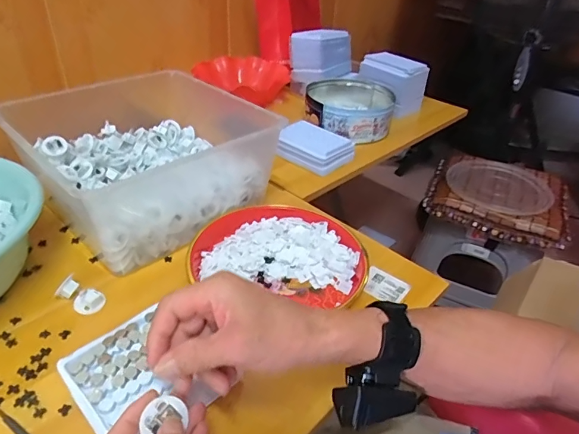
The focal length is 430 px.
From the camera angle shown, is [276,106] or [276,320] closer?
[276,320]

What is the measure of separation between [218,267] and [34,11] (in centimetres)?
65.6

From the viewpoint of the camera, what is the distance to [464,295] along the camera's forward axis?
3.494 feet

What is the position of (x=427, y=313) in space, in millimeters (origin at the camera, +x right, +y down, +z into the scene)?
(120, 83, 374)

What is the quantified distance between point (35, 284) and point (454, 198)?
2.720 feet

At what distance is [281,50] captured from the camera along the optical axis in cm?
114.1

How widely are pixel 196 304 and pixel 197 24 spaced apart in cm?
98.3

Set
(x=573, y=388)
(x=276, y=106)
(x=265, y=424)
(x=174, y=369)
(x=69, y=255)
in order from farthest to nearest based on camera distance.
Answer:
(x=276, y=106)
(x=69, y=255)
(x=265, y=424)
(x=573, y=388)
(x=174, y=369)

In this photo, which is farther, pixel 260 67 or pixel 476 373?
pixel 260 67

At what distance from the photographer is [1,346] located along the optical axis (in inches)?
17.36

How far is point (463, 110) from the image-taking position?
1027 mm

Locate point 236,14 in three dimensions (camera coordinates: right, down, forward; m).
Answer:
(-0.133, -0.508, 1.082)

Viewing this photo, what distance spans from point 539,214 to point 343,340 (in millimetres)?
799

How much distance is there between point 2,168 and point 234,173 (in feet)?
0.972

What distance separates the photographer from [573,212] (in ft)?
5.121

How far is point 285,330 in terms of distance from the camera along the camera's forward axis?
314 mm

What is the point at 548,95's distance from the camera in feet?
6.258

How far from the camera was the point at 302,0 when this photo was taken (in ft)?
3.466

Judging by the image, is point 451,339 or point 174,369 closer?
point 174,369

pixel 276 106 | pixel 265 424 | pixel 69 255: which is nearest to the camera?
pixel 265 424

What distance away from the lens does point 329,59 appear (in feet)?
3.179

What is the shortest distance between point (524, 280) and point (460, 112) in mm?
466

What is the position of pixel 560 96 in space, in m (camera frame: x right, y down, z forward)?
(1.166, -0.521, 1.859)
